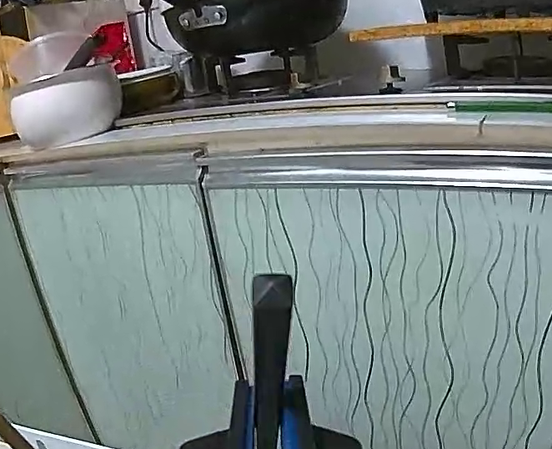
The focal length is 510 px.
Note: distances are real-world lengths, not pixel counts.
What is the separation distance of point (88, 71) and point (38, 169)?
0.180 m

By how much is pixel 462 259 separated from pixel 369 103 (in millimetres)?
201

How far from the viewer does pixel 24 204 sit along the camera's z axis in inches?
32.54

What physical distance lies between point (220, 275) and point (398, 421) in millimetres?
295

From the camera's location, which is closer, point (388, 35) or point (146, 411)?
point (388, 35)

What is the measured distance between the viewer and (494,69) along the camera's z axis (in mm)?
697

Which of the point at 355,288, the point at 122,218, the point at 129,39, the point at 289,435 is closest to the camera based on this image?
the point at 289,435

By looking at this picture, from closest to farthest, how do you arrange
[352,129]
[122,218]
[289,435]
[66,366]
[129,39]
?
1. [289,435]
2. [352,129]
3. [122,218]
4. [66,366]
5. [129,39]

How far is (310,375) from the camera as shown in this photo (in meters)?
0.643

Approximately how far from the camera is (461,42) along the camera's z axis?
71.1cm

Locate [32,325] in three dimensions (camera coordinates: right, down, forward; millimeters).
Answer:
(-471, 187, 897)

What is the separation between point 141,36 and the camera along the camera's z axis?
4.200ft

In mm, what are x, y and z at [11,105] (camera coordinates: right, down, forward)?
(-428, -203, 744)

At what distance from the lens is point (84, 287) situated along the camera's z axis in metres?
0.821

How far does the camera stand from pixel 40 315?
0.916m

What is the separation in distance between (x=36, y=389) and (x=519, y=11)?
3.430ft

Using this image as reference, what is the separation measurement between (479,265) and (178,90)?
2.482ft

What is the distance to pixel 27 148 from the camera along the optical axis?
825mm

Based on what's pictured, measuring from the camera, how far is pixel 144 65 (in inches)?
51.26

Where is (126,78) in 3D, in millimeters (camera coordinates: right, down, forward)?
(-270, -270, 887)

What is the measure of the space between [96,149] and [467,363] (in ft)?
1.827

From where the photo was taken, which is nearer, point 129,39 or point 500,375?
point 500,375

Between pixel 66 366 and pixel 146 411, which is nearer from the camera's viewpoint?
pixel 146 411
